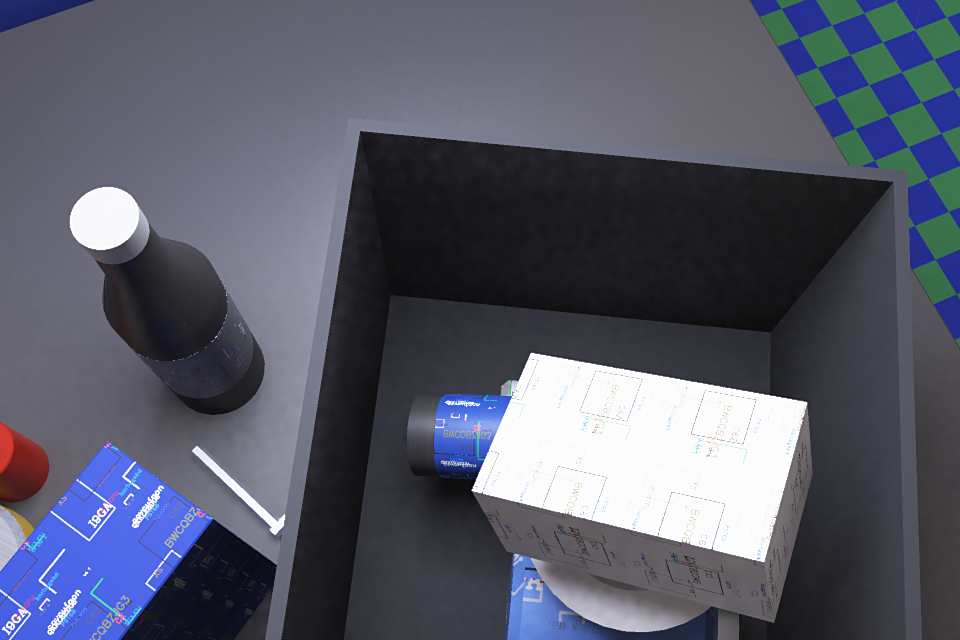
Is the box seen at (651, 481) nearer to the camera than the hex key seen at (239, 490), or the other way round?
the box
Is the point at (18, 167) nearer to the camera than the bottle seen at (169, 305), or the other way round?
the bottle seen at (169, 305)
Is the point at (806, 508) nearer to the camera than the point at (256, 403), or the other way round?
the point at (806, 508)
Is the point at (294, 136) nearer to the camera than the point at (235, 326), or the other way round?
the point at (235, 326)
